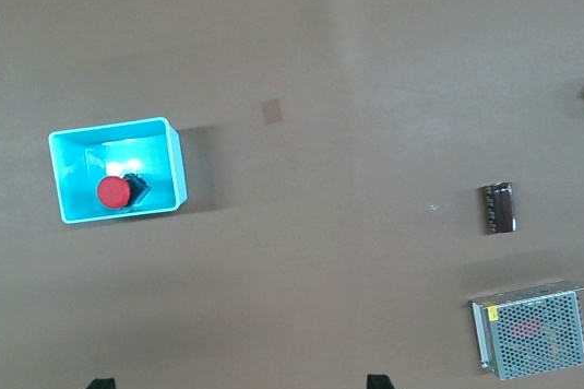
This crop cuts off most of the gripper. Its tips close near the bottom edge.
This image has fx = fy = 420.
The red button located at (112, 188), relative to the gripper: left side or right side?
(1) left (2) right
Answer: 1
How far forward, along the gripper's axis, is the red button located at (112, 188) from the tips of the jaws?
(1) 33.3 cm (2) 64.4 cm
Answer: 1
